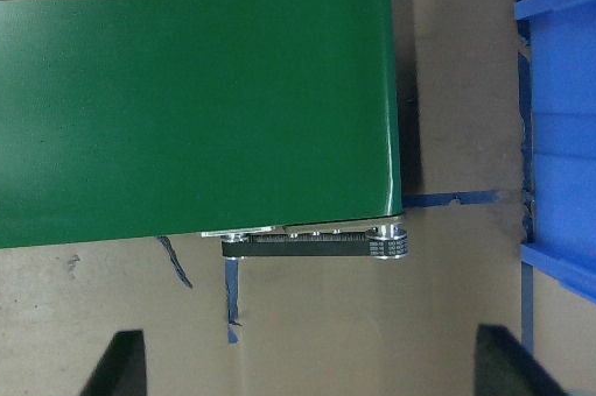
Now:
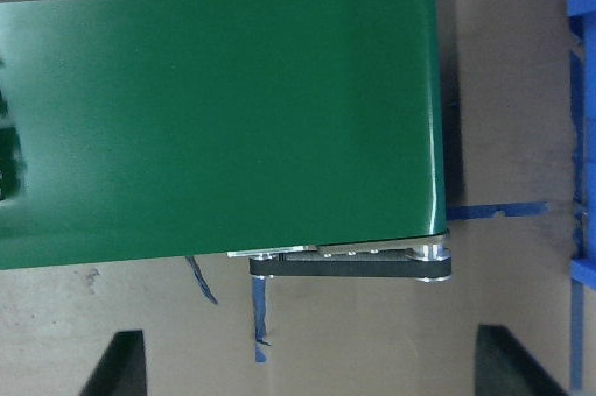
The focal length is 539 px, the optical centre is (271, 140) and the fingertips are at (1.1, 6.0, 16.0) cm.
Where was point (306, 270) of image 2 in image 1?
[274, 251]
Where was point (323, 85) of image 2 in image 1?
[289, 78]
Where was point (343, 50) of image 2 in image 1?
[308, 46]
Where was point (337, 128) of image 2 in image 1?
[301, 116]
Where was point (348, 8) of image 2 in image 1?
[313, 8]
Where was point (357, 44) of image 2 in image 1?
[320, 41]
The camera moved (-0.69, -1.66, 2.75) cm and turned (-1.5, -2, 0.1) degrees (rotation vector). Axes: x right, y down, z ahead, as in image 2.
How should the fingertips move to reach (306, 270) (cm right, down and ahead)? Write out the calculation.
Same point in image 1: (274, 251)
Lens distortion: small
Without the rotation = (274, 251) rotated by (1.5, 2, -0.1) degrees = (293, 236)
Shift in y = 236 − 270 = -34 px
Pixels from centre = 236 − 140 = 96 px
Depth = (focal length × move down − pixels from centre × move ahead) / shift = (539 × (-1.66) − 96 × 2.75) / (-34) = (-894.74 − 264) / (-34) = -1158.74 / (-34) = 34.1 cm
Right of the camera = (x − centre x) × depth / focal length = (306 − 271) × 34.1 / 539 = 2.2 cm
Down from the camera = (y − centre y) × depth / focal length = (270 − 140) × 34.1 / 539 = 8.2 cm
From the fingertips = (right, down, depth) − fingertips = (2.2, 8.2, 34.1) − (1.1, 6.0, 16.0) = (1.1, 2.2, 18.1) cm
If I closed now, would that point be between the fingertips? no
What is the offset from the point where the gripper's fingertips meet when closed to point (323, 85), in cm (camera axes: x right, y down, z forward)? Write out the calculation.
Same point in image 1: (289, 78)
Lens distortion: small
Without the rotation = (289, 78) rotated by (1.5, 2, -0.1) degrees = (308, 63)
Shift in y = 63 − 85 = -22 px
Pixels from centre = 63 − 140 = -77 px
Depth = (focal length × move down − pixels from centre × move ahead) / shift = (539 × (-1.66) − (-77) × 2.75) / (-22) = (-894.74 − (-211.75)) / (-22) = -682.99 / (-22) = 31.0 cm
Right of the camera = (x − centre x) × depth / focal length = (323 − 271) × 31.0 / 539 = 3.0 cm
Down from the camera = (y − centre y) × depth / focal length = (85 − 140) × 31.0 / 539 = -3.2 cm
From the fingertips = (right, down, depth) − fingertips = (3.0, -3.2, 31.0) − (1.1, 6.0, 16.0) = (1.9, -9.2, 15.0) cm
If I closed now, would that point be between the fingertips? no
